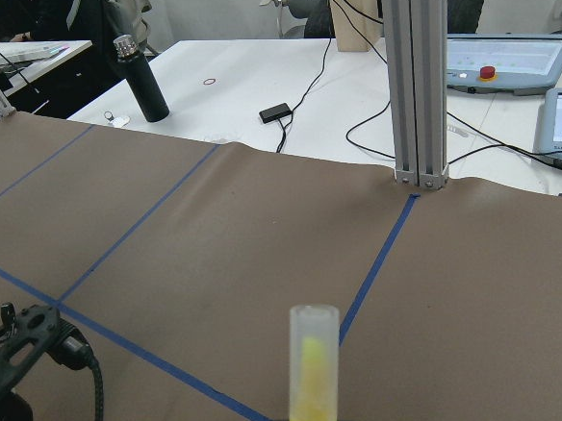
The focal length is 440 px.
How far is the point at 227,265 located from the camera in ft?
2.003

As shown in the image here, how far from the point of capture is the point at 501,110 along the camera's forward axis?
2.933ft

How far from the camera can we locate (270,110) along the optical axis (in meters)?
1.110

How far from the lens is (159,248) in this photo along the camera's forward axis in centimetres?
67.3

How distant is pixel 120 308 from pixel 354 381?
33.1 cm

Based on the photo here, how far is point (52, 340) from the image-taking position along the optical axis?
329 millimetres

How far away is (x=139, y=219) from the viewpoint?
2.427 ft

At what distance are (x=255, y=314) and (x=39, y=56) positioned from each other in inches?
77.63

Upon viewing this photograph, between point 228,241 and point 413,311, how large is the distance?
0.279 m

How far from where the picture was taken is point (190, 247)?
65.8cm

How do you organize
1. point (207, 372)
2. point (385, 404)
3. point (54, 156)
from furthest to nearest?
point (54, 156) > point (207, 372) > point (385, 404)

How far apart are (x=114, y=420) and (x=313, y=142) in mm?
672

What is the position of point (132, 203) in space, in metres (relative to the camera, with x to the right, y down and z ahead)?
(-0.263, -0.013, 0.781)

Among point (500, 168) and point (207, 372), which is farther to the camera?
point (500, 168)

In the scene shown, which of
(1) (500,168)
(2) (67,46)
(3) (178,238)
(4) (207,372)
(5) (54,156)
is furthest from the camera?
(2) (67,46)

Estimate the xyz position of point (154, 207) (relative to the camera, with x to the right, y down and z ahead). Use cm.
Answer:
(-21.6, -0.6, 75.5)

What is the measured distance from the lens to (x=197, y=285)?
597 mm

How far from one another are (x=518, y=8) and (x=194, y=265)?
2.252 meters

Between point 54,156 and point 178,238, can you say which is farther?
point 54,156

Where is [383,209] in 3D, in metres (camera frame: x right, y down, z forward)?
(0.142, -0.002, 0.618)

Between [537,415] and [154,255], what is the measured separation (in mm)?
509

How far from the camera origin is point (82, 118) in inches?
53.81

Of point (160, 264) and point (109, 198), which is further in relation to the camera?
point (109, 198)
